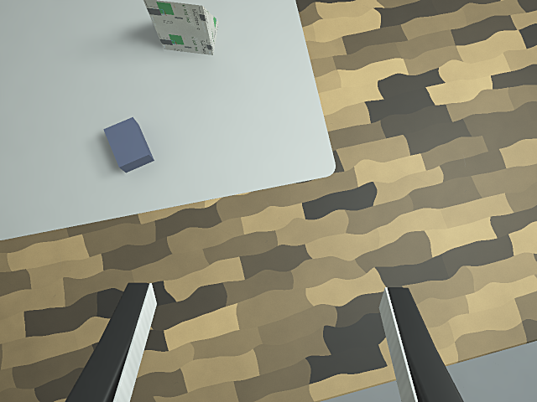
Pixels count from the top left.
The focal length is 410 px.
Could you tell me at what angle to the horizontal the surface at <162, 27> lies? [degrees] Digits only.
90
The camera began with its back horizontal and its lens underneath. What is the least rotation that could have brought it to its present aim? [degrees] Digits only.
11
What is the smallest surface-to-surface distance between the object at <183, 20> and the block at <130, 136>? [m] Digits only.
0.09
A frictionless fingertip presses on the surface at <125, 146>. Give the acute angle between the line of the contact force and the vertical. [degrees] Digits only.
0
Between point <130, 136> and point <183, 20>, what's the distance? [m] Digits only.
0.12
